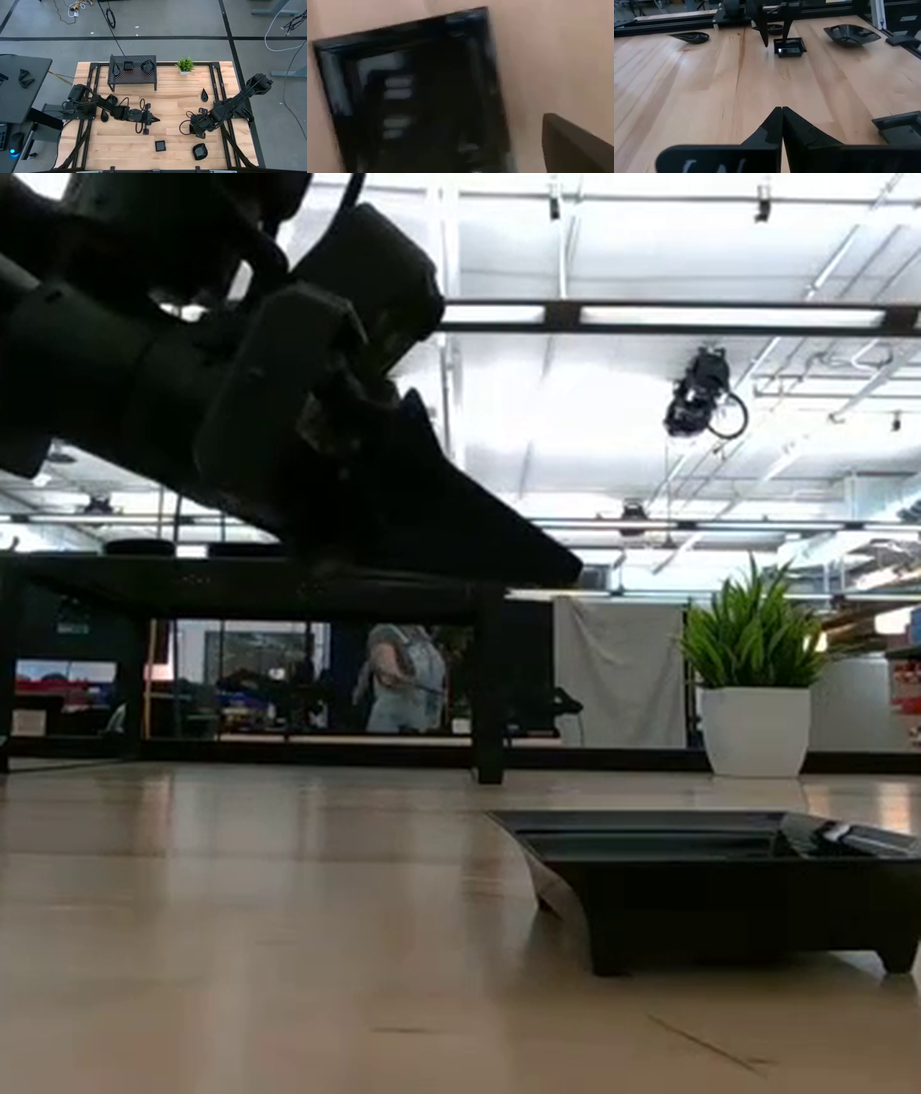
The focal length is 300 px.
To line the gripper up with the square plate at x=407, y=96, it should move 3 centimeters to the left and 1 centimeter up.
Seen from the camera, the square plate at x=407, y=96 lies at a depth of 11 centimeters.
